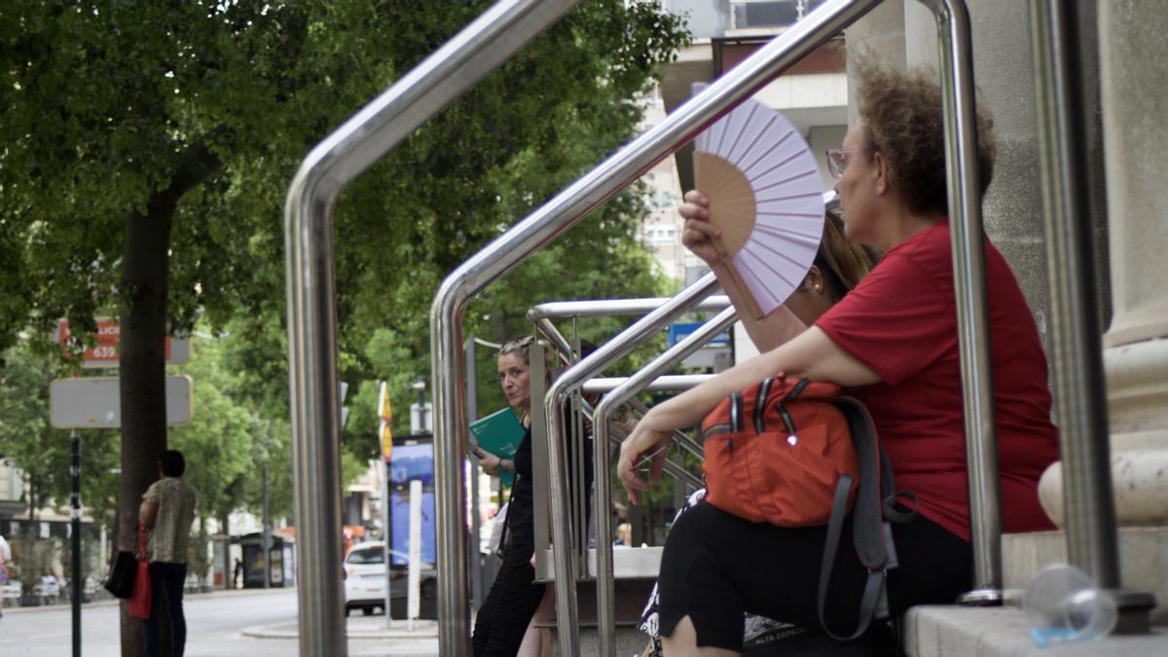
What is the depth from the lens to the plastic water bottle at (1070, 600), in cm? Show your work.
Edges: (1022, 605), (1116, 605)
Real span across the view: about 8.7 cm
Span in pixels = 1116 - 1022 = 94 px
Focal length: about 1720 px
Depth = focal length * real span / span in pixels = 1720 * 8.7 / 94 = 159.2 cm
